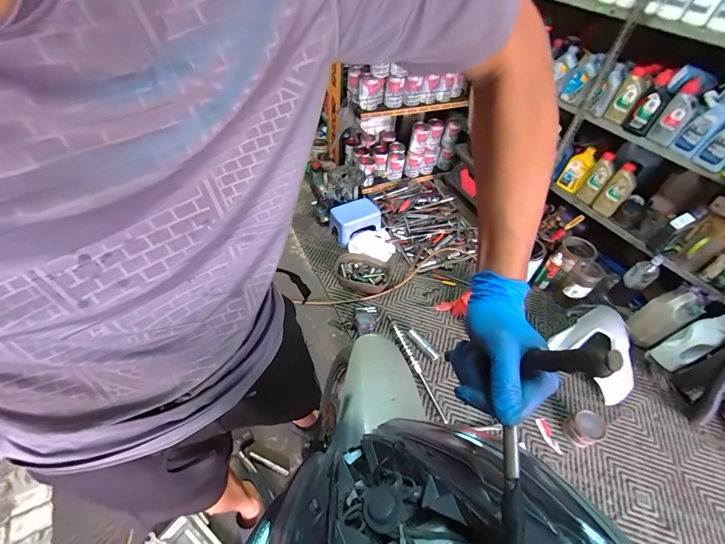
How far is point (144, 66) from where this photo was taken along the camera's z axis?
16.8cm

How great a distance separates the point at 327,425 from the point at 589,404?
104.8cm

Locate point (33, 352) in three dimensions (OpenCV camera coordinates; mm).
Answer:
(-239, 58, 243)

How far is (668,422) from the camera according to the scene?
125.1 centimetres

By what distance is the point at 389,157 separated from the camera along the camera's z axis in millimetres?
2025

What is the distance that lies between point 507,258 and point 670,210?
1726 millimetres

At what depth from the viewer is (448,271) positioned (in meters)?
1.70

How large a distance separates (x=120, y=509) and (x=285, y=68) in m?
1.35

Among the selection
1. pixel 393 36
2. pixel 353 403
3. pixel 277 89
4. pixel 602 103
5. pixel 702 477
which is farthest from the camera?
pixel 602 103

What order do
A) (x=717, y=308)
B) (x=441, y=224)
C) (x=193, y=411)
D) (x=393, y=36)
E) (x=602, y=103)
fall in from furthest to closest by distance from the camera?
(x=441, y=224) > (x=602, y=103) > (x=717, y=308) > (x=193, y=411) > (x=393, y=36)

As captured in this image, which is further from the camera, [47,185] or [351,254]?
[351,254]

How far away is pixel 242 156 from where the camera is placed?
9.34 inches

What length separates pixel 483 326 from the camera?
0.29 m

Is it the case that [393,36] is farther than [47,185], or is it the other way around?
[393,36]

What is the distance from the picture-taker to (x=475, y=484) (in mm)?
354

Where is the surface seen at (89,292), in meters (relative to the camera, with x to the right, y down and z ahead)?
(-0.181, 0.013, 0.222)

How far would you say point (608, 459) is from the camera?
1.17 meters

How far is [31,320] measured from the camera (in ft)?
0.67

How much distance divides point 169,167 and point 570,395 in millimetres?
1560

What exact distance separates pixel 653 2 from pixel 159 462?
2007 millimetres

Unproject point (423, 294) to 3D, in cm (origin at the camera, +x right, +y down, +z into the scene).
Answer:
(29.9, 10.9, 162.8)

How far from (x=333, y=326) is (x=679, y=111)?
5.170ft

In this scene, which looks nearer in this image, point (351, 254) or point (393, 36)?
point (393, 36)
